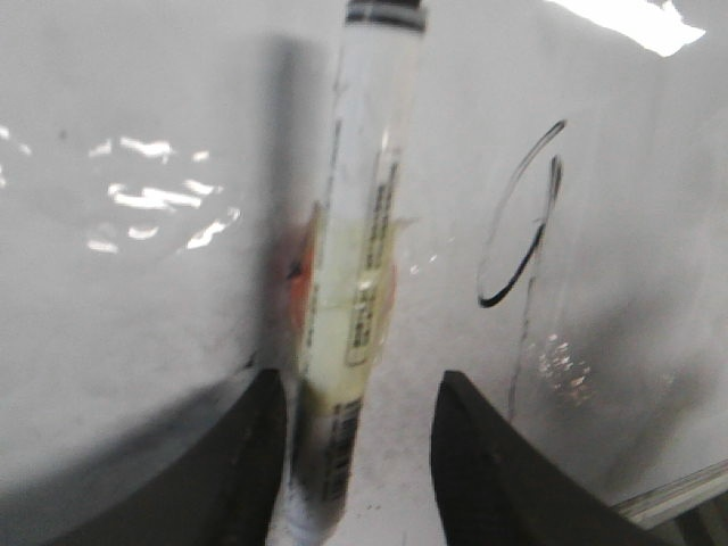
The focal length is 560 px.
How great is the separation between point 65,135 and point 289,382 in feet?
0.249

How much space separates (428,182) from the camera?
0.503 ft

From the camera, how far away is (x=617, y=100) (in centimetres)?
19.5

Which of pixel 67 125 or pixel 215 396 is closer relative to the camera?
pixel 67 125

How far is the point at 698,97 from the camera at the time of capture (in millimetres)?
227

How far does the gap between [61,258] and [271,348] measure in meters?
0.051

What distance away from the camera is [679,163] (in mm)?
231

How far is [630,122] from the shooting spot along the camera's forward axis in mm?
203

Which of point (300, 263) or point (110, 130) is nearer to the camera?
point (110, 130)

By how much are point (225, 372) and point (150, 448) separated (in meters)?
0.022

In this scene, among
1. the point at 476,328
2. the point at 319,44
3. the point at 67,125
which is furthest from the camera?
the point at 476,328

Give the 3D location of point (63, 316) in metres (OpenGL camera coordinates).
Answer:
(-0.057, -0.013, -0.108)

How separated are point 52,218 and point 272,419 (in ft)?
0.177

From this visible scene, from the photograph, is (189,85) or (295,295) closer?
(189,85)

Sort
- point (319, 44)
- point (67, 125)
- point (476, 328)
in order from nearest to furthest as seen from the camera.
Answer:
point (67, 125) → point (319, 44) → point (476, 328)

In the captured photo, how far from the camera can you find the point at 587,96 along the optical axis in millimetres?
185

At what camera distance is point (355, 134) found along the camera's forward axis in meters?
0.109

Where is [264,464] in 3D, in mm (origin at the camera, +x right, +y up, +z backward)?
(-16, -34, -90)

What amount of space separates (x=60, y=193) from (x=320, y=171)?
54mm

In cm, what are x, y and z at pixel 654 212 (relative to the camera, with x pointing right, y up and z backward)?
(11.7, 1.5, -22.8)

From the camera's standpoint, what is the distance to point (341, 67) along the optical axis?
0.109m

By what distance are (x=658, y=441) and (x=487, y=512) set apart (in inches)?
9.56

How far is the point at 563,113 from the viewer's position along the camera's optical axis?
18.0cm
